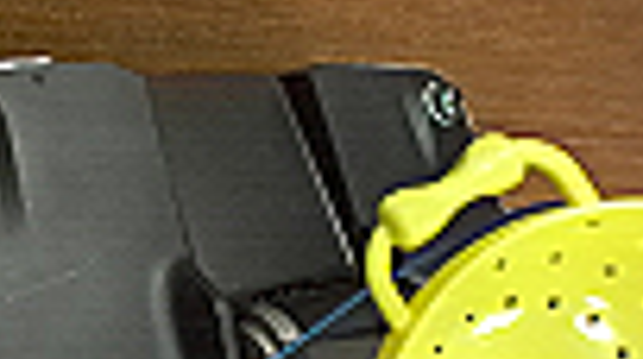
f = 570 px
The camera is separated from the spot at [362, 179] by 61 centimetres.
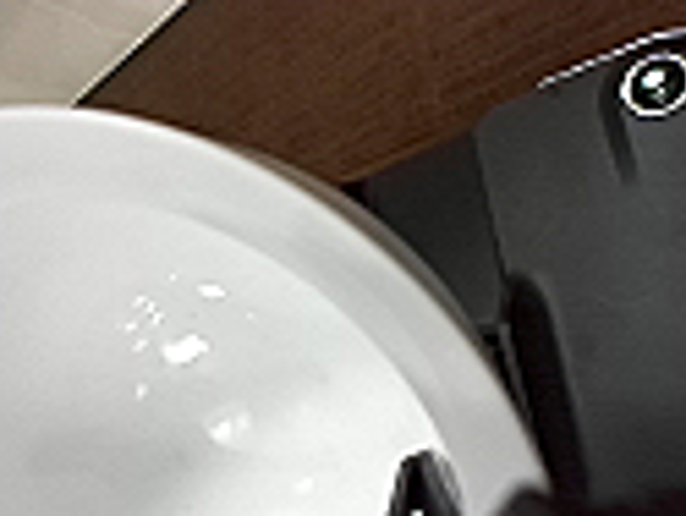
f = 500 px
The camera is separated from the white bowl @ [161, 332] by 16 centimetres.
